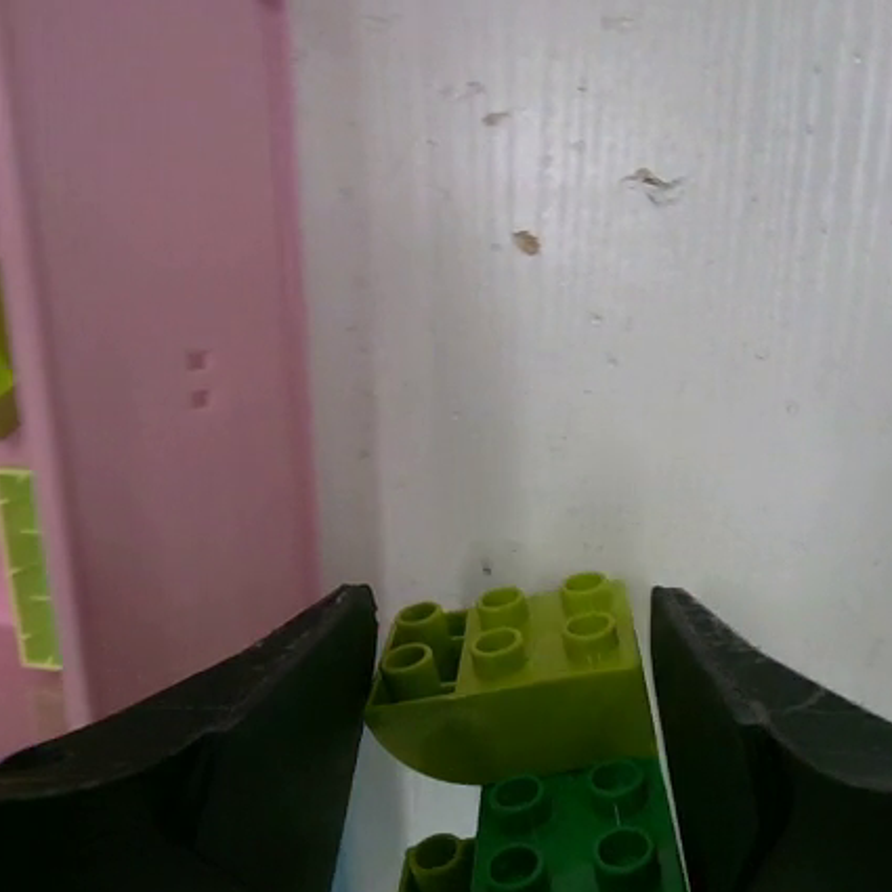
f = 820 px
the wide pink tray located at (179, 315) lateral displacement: left by 59 mm
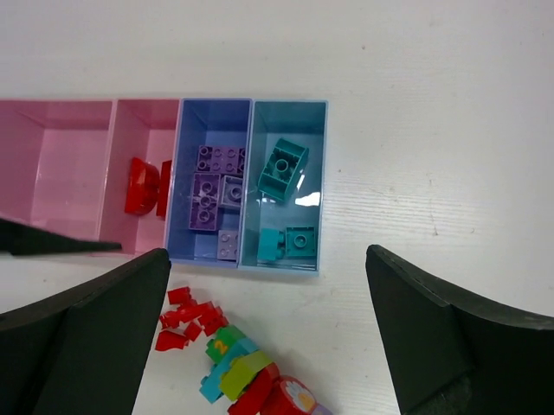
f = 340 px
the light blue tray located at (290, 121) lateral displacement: right by 19 mm
